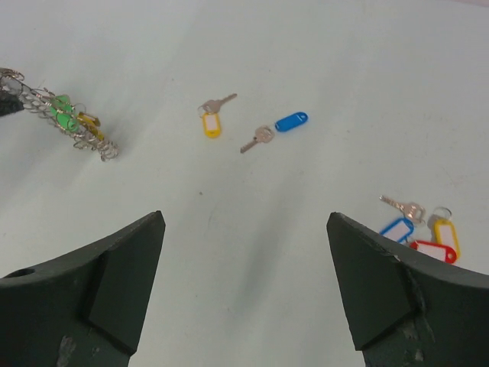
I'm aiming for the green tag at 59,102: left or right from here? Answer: Left, I think.
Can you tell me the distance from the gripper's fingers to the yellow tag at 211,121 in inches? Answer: 11.7 inches, roughly.
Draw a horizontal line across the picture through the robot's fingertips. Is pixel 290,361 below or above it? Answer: Pixel 290,361 appears below the robot's fingertips in the picture.
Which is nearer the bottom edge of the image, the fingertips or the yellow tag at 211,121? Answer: The fingertips are closer to the bottom edge than the yellow tag at 211,121.
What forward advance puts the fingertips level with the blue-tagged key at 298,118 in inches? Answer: The blue-tagged key at 298,118: 9.8 inches.
